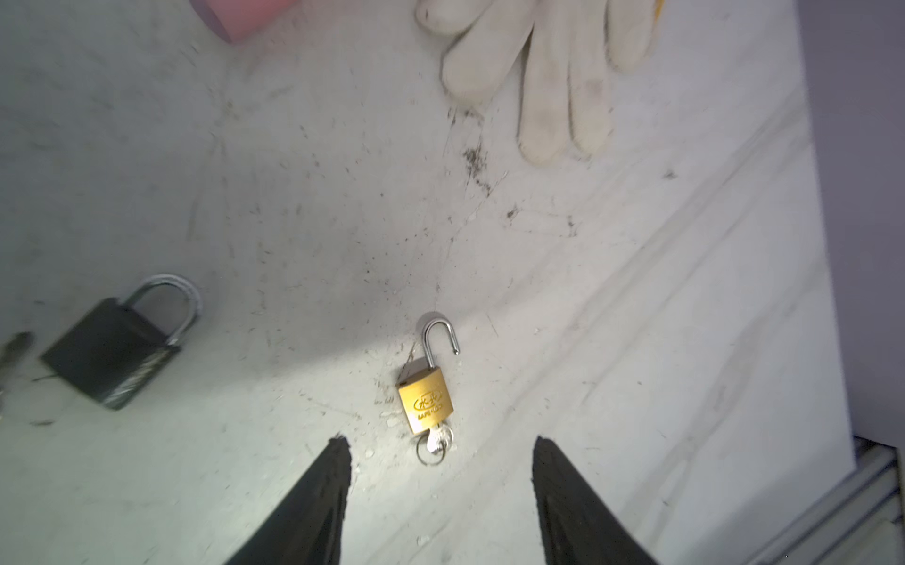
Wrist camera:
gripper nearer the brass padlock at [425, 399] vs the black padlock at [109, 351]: The brass padlock
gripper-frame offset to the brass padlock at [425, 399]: 0.008 metres to the left; 0.038 metres down; 0.059 metres forward
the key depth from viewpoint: 0.174 metres
